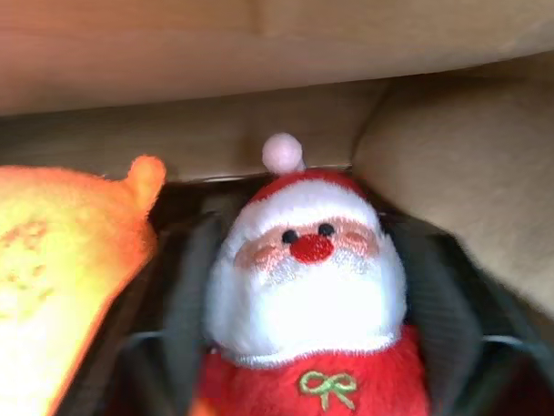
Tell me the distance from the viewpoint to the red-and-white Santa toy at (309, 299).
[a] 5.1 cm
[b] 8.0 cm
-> b
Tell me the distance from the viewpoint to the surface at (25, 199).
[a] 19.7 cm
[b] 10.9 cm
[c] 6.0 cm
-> b
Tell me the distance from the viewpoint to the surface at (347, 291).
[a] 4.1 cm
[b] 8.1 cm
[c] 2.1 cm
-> b
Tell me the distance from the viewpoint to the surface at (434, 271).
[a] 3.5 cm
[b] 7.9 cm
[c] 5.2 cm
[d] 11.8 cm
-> b
